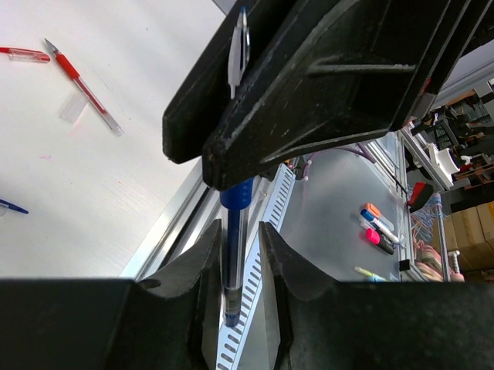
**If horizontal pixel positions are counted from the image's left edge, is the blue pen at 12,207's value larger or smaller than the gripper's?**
Smaller.

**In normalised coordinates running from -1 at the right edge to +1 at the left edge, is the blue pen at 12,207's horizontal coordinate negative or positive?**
Positive.

